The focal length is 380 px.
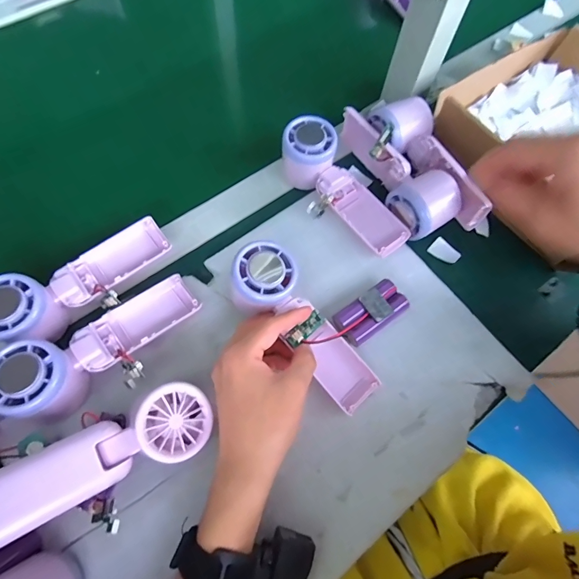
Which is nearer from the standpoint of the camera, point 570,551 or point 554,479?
point 570,551

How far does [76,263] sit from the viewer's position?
1.156 ft

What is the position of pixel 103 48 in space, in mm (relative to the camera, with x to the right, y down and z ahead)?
(-351, -455, 710)

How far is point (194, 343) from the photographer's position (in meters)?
0.345

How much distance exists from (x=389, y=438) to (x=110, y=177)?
0.763 metres

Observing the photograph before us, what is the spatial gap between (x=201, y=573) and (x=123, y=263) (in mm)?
259

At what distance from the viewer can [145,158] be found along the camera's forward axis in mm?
818

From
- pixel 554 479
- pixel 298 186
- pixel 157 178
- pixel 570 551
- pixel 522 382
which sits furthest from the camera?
pixel 554 479

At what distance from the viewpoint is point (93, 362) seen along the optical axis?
0.306 meters

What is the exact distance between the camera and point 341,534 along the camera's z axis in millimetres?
293

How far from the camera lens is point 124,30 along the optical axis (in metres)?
0.705

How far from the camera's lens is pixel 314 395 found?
0.328 meters

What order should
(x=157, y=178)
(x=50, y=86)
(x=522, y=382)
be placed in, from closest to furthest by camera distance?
(x=522, y=382) → (x=50, y=86) → (x=157, y=178)

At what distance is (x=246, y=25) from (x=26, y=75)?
1.342 ft

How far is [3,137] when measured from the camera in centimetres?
67.6

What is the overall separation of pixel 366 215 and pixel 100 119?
65.3 cm

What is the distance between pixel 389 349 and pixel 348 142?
246 millimetres

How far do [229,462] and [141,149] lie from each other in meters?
0.746

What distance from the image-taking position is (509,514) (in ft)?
1.302

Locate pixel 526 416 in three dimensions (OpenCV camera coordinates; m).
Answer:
(0.674, 0.359, 1.069)

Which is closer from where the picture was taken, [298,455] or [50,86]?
[298,455]

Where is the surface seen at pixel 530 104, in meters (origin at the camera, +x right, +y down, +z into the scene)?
(0.285, -0.219, 0.447)

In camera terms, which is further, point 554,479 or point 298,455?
point 554,479
